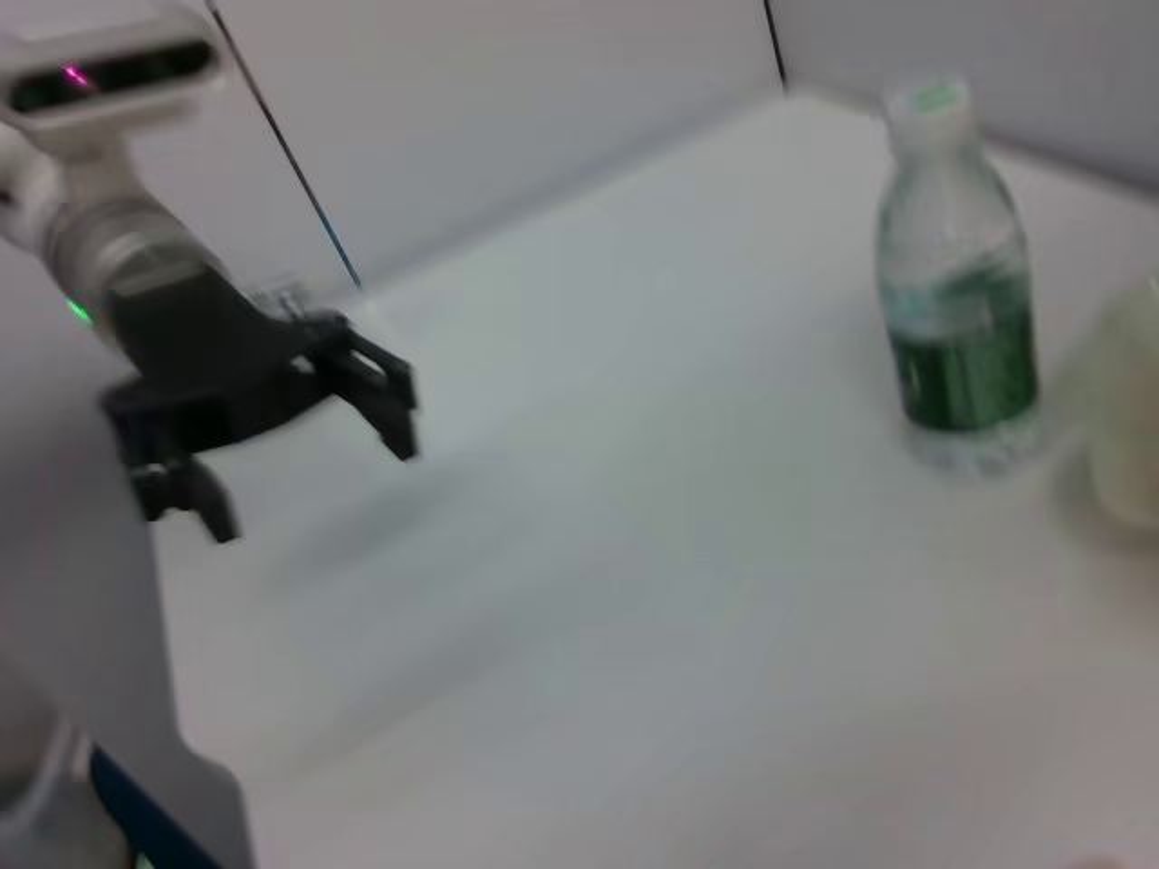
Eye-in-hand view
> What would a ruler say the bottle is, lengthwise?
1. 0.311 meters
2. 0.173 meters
2
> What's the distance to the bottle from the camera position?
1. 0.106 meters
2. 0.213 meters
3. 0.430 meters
3
